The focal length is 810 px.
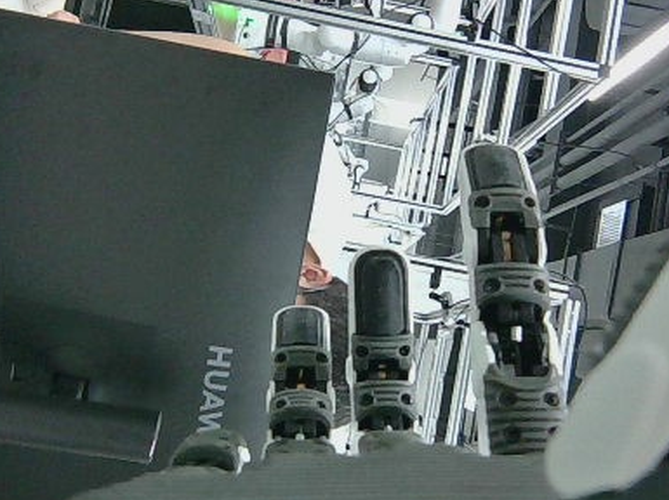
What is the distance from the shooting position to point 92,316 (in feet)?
2.011

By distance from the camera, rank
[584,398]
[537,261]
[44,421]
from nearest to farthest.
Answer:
1. [584,398]
2. [537,261]
3. [44,421]

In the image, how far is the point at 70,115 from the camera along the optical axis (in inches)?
22.64

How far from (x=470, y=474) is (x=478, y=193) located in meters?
0.108

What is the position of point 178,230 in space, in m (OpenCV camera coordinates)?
(-0.115, -0.015, 0.591)

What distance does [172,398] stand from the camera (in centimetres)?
62.8

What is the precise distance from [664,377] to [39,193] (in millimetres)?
577

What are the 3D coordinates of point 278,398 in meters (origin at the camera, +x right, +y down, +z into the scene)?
(-0.015, 0.040, 0.214)

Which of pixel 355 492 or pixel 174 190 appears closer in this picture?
pixel 355 492

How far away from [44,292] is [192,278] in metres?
0.115

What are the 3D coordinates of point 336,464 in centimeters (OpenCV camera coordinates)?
(0.0, 2.8, 10.4)

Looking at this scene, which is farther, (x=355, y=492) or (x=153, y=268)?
(x=153, y=268)

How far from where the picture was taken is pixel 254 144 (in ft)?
1.888

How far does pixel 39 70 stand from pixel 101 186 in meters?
0.092

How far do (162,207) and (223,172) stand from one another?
0.052 metres

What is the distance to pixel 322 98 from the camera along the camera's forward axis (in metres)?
0.568

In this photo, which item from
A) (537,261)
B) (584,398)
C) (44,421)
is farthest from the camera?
(44,421)

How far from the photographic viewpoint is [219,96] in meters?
0.568

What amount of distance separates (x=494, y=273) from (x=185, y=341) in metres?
0.459

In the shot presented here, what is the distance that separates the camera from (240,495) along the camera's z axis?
3.67 inches

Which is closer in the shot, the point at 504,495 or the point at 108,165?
the point at 504,495

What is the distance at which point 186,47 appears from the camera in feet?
1.846

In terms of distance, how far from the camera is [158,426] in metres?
0.576
